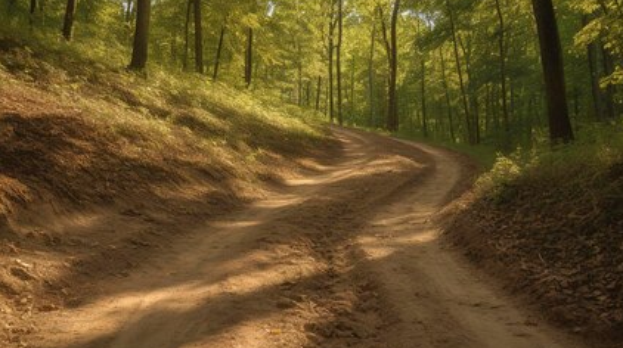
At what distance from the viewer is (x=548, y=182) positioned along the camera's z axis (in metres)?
9.63

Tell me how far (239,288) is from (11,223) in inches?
138

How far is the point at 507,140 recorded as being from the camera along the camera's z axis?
2852 centimetres

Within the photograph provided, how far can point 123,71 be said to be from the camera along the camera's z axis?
16570 millimetres

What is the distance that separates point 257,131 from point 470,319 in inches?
553

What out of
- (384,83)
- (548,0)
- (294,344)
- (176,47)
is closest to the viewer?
(294,344)

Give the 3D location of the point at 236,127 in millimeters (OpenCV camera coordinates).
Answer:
(-2723, -1693, 17858)

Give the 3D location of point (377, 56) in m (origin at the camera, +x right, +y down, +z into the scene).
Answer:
(6.44, -11.70, 49.82)

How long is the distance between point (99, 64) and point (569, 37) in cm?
2720

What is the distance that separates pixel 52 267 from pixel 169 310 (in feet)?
6.49

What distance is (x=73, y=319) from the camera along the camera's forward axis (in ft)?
17.8

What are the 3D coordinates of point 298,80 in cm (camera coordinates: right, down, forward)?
(-140, -993, 5240)

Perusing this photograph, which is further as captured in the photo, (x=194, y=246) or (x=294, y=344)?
(x=194, y=246)

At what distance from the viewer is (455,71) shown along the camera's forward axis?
4100 cm

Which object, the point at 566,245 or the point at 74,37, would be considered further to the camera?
the point at 74,37

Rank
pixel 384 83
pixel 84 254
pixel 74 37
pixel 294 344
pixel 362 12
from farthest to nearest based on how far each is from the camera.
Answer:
pixel 384 83
pixel 362 12
pixel 74 37
pixel 84 254
pixel 294 344

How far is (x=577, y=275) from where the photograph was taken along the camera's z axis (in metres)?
6.63

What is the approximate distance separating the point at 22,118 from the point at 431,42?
19436mm

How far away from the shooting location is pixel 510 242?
8.16 meters

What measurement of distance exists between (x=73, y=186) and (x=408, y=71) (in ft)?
140

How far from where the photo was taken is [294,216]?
10456mm

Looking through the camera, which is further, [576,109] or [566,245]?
[576,109]

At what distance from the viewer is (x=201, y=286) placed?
649 centimetres
